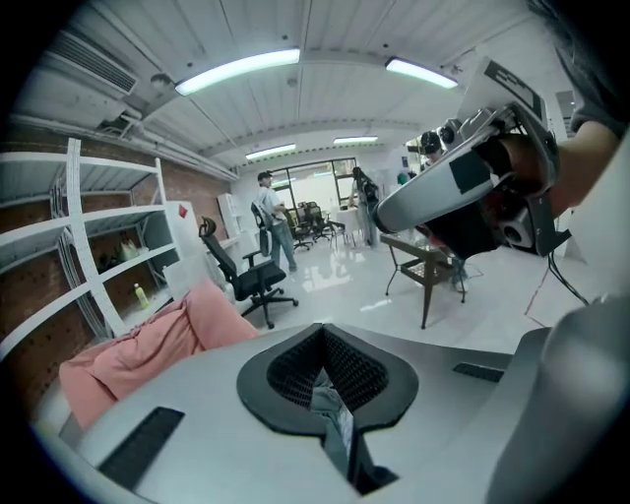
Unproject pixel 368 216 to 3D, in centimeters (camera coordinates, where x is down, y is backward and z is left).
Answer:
(-65.0, -259.4, -92.2)

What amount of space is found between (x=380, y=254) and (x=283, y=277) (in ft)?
5.87

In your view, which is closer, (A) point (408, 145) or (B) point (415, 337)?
(B) point (415, 337)

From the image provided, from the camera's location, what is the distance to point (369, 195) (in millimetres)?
2503

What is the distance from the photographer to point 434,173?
0.259 ft

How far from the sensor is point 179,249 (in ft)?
4.41

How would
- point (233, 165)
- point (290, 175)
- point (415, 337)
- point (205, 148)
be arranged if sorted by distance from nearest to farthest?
1. point (415, 337)
2. point (205, 148)
3. point (233, 165)
4. point (290, 175)

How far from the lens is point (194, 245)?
64.37 inches

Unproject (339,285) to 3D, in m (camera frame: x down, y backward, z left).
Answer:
(0.443, -1.869, -0.270)

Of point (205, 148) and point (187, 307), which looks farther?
point (205, 148)

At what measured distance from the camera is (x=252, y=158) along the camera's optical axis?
395.6 cm

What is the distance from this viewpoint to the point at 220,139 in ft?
7.70

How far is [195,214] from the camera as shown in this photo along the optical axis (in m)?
2.50

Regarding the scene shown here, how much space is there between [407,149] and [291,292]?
7392mm

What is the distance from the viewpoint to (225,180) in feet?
13.65

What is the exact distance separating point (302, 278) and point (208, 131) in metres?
3.21

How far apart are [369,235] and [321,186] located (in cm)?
319.9
